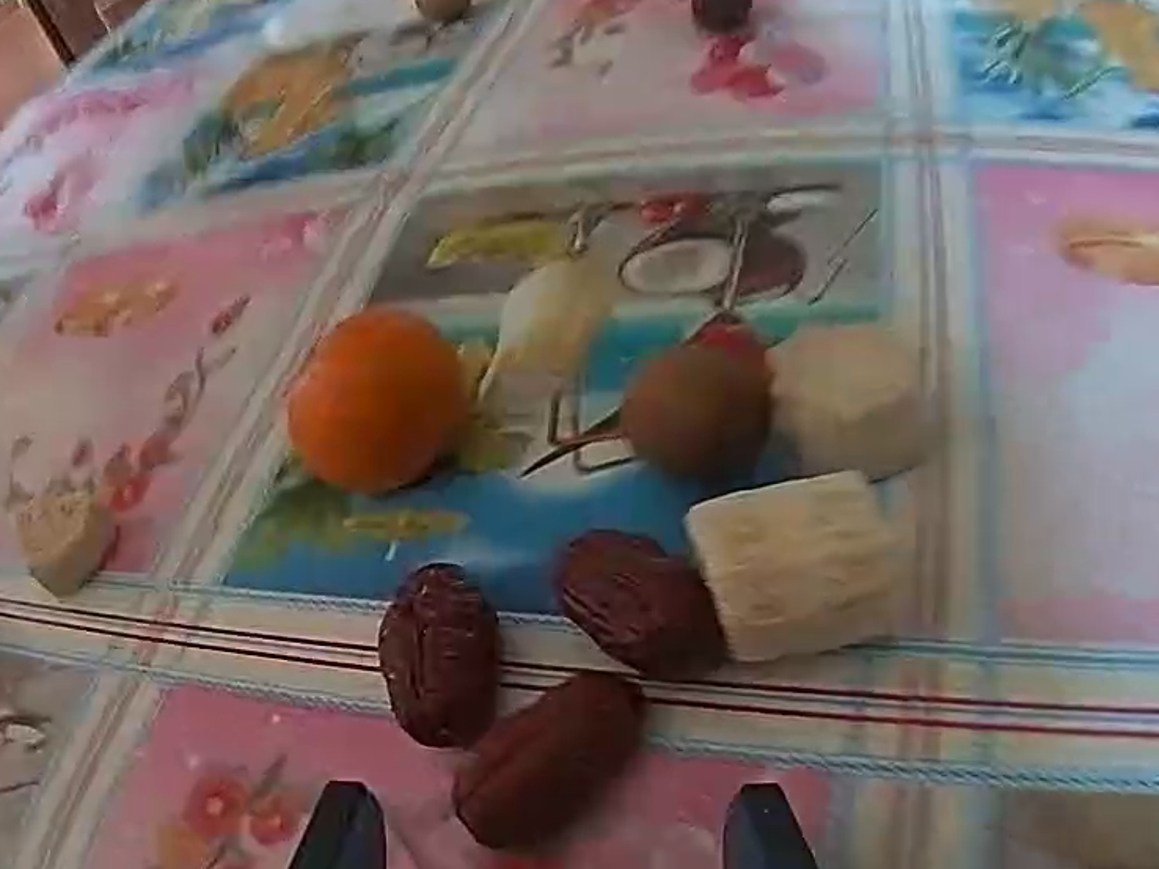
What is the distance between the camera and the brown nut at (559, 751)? 5.0 inches
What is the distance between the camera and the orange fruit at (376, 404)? 6.4 inches
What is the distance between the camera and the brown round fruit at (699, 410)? 5.9 inches
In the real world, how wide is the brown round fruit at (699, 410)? 0.9 inches
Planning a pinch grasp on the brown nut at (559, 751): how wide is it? 0.6 inches
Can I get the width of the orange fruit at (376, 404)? 1.3 inches
